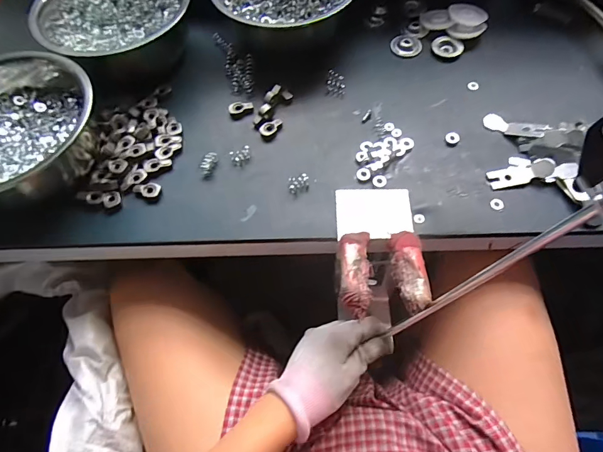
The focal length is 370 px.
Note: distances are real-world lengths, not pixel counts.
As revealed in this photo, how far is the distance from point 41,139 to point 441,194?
1.412ft

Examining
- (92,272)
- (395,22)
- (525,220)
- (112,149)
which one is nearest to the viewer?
(525,220)

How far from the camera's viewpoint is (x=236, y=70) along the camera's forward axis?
0.47 meters

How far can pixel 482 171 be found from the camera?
40.3 centimetres

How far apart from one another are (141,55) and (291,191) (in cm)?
25.1

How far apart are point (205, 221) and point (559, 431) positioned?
1.372 ft

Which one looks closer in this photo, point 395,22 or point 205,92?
point 205,92

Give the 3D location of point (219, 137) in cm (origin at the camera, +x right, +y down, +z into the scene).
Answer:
(-9.5, -10.2, 43.4)

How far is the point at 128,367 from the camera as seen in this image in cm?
42.7

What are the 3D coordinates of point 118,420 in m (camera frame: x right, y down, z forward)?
(-0.196, 0.209, 0.401)

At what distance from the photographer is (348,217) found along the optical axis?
0.38 metres

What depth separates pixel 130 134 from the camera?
41.9 cm

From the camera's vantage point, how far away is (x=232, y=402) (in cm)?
40.3

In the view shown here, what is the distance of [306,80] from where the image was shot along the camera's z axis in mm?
465

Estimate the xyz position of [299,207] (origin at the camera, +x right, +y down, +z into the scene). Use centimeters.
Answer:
(-0.2, -2.0, 39.4)

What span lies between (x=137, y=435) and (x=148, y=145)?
320 millimetres

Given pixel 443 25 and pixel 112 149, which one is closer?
pixel 112 149

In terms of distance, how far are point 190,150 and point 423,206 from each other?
0.26 metres

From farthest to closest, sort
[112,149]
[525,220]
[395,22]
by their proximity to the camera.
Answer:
[395,22] > [112,149] > [525,220]

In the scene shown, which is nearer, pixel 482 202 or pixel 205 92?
pixel 482 202

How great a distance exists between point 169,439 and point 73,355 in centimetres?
14.0

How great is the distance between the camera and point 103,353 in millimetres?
426

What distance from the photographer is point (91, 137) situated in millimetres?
396
